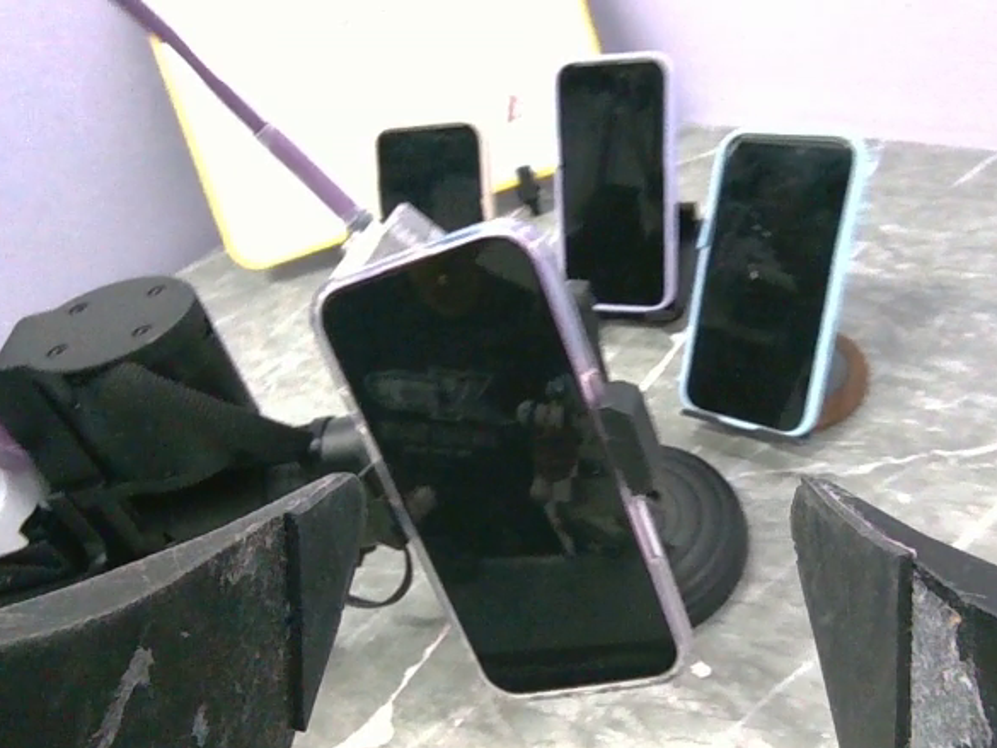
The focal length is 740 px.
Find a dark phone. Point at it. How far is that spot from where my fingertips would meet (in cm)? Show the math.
Where the fingertips would meet: at (576, 498), depth ≈ 14.9 cm
Dark phone: at (428, 157), depth ≈ 45.3 cm
Forward = object depth − fingertip depth = 45.3 − 14.9 = 30.4 cm
Right of the fingertips ≈ -10.3 cm
Down from the fingertips ≈ -17.1 cm
Straight-line distance = √(forward² + right² + down²) = √(30.4² + (-10.3)² + (-17.1)²) = 36.4 cm
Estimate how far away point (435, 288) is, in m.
0.21
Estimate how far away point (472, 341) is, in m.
0.21
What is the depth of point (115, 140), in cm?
64.1
